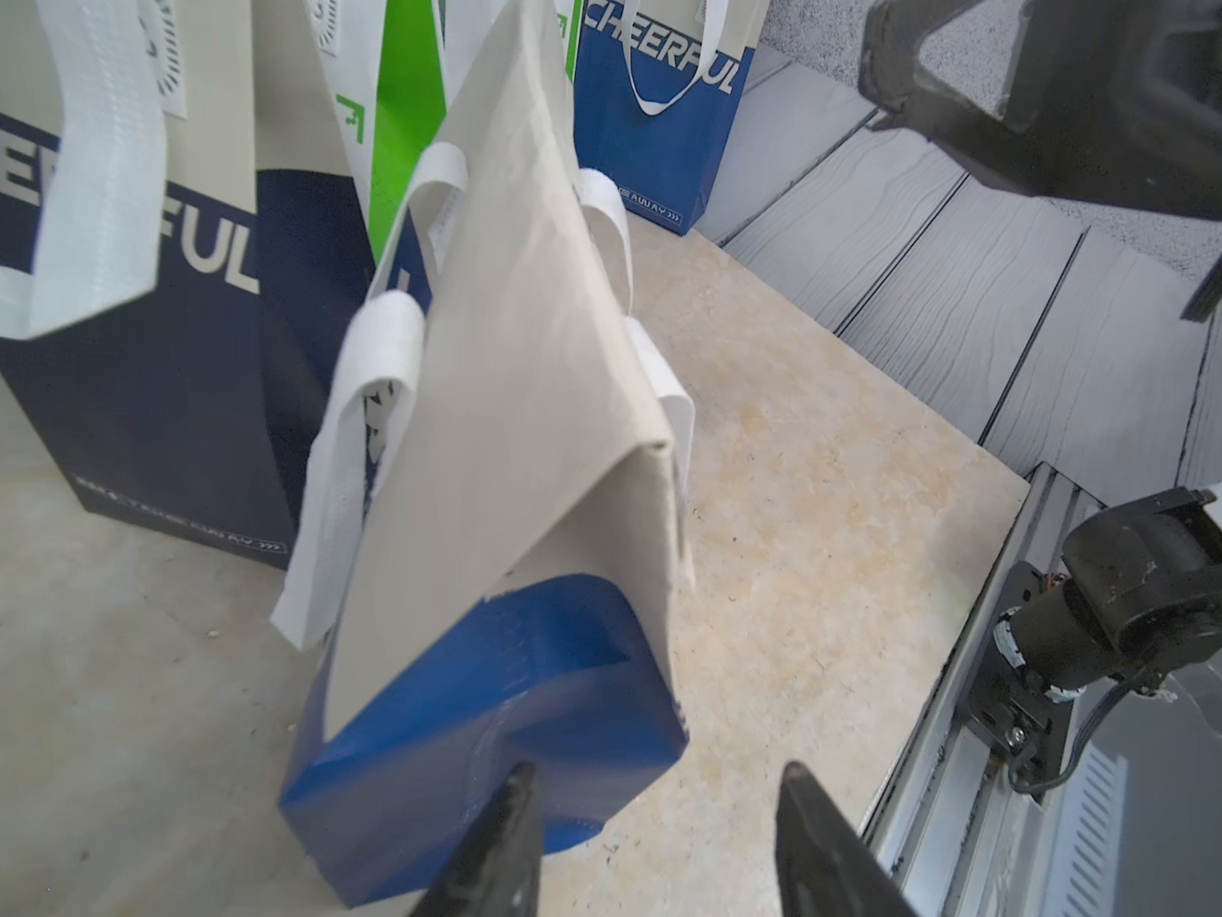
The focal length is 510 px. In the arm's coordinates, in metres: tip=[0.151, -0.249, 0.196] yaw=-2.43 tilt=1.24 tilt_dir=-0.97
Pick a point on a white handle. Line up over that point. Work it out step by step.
White handle: pixel (95, 259)
Spot straight below the gripper: (516, 903)
Gap right in the picture ≈ -0.155 m
Gap up in the picture ≈ 0.108 m
Picture right, in the arm's axes = (cos(yaw), sin(yaw)) = (cos(-2.43), sin(-2.43)) = (-0.757, -0.653)
Picture up, in the arm's axes = (-sin(yaw), cos(yaw)) = (0.653, -0.757)
Move = gap right × picture right + gap up × picture up = -0.155 × (-0.757, -0.653) + 0.108 × (0.653, -0.757) = (0.188, 0.019) m
Goal = tip + move = (0.151, -0.249) + (0.188, 0.019) = (0.339, -0.230) m
Distance to move = √(0.188² + 0.019²) = 0.189 m
Lined up to begin with (within 0.02 m)? 0.189 ≥ 0.02, so no
